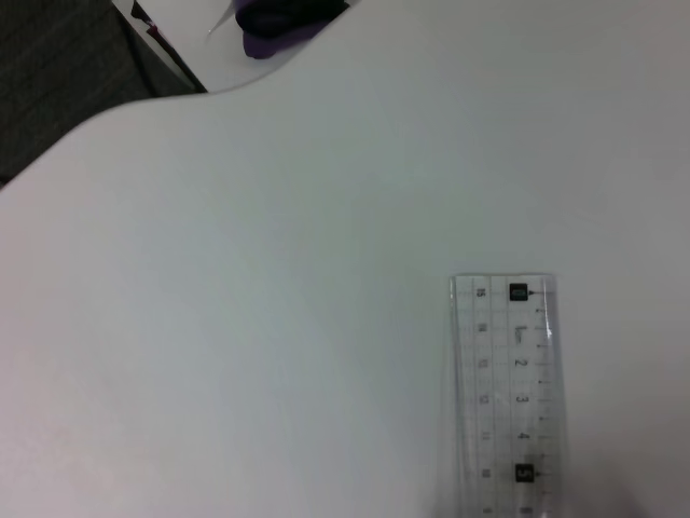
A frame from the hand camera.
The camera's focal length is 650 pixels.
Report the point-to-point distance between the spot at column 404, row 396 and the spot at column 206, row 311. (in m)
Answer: 0.064 m.
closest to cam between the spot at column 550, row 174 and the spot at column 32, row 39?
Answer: The spot at column 550, row 174.
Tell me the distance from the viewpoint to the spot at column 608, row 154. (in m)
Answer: 0.190 m.
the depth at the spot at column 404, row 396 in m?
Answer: 0.192 m.
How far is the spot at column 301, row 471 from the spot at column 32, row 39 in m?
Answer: 1.108 m.
